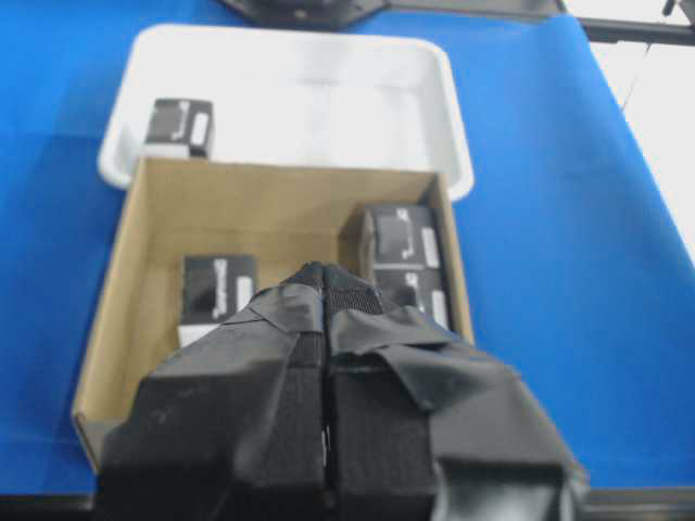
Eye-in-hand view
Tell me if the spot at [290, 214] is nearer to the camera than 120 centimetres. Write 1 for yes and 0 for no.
1
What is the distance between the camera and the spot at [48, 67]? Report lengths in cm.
about 67.9 centimetres
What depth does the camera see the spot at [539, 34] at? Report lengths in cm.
about 79.3 centimetres
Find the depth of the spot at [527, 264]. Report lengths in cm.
about 55.6 centimetres
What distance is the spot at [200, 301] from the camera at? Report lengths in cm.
about 44.9 centimetres
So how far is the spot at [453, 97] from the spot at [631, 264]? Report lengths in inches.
about 8.5 inches
